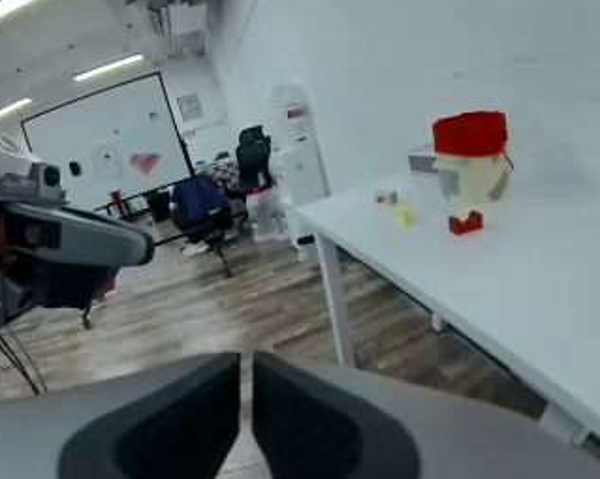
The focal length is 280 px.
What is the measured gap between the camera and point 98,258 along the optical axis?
0.161m

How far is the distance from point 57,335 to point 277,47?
288.4 centimetres

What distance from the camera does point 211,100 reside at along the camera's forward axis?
14.083 ft

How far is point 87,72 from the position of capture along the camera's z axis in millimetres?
3170

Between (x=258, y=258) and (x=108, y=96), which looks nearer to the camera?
(x=108, y=96)

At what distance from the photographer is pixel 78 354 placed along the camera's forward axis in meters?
1.478

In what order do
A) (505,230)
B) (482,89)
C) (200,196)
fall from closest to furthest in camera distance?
(505,230) → (482,89) → (200,196)

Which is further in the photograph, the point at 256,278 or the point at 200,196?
the point at 200,196

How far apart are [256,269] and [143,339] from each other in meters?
0.985

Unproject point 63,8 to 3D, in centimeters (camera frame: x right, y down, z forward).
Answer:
(-278.9, -286.7, 202.7)

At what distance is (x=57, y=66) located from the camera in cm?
296.1

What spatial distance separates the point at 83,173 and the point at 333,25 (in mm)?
1979

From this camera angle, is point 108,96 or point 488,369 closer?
point 488,369

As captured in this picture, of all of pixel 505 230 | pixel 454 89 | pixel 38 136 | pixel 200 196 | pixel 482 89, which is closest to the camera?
pixel 505 230

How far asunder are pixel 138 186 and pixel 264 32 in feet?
5.397

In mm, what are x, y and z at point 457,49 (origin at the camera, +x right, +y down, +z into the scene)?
(521, -572, 748)

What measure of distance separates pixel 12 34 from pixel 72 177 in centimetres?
290.9

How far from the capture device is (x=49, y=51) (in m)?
2.647

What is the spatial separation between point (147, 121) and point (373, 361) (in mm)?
2117

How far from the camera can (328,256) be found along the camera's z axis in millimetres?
938

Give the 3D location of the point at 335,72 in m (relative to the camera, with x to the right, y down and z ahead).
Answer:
(0.225, -0.909, 1.420)

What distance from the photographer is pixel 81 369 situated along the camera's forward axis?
1349 millimetres

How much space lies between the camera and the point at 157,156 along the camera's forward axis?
1.906 m
